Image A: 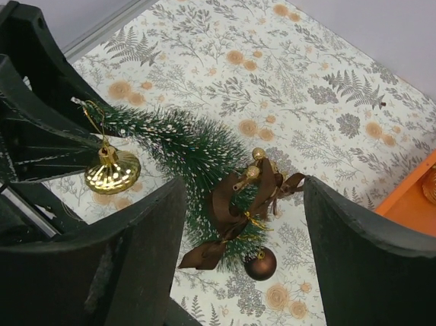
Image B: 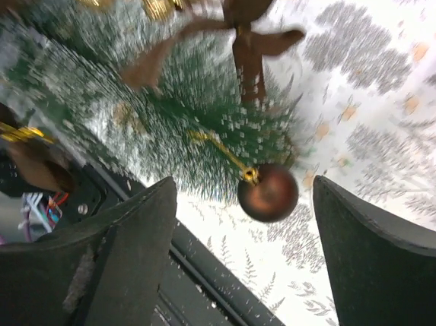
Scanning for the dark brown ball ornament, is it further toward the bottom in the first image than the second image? yes
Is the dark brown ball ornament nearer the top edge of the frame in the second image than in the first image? yes
